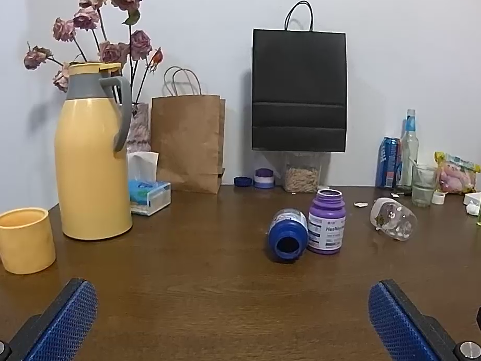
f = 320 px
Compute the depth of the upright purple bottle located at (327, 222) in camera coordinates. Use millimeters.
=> 501
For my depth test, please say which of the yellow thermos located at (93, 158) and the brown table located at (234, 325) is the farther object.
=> yellow thermos
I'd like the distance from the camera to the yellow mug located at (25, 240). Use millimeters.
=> 388
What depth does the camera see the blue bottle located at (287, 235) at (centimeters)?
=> 47.1
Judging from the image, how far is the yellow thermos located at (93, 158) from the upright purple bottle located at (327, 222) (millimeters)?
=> 396
